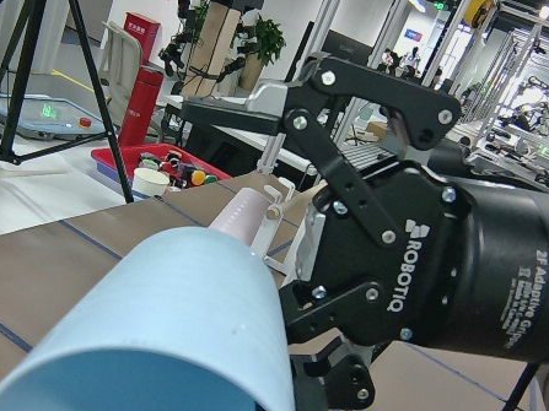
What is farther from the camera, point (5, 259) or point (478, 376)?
point (478, 376)

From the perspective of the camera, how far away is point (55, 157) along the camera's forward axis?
4.068 feet

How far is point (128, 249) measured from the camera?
835 millimetres

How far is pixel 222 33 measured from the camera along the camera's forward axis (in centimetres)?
219.2

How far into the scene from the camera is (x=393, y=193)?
22.5cm

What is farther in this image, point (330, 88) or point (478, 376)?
point (478, 376)

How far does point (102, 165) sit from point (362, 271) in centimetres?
110.2

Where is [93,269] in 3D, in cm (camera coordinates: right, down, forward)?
(-24.2, 8.6, 75.3)

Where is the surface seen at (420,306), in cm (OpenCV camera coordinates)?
(6.1, 4.2, 23.9)

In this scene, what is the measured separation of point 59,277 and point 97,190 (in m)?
0.49

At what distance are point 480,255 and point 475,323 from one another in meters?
0.03

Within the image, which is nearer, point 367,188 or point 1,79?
point 367,188

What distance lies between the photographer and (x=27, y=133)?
4.148 feet

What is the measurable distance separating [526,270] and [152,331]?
0.16 metres

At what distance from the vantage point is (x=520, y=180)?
29.3cm

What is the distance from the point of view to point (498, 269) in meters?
0.22

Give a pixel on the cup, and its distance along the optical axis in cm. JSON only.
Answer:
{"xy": [152, 377], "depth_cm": 16.8}

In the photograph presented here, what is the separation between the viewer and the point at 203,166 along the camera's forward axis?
57.75 inches
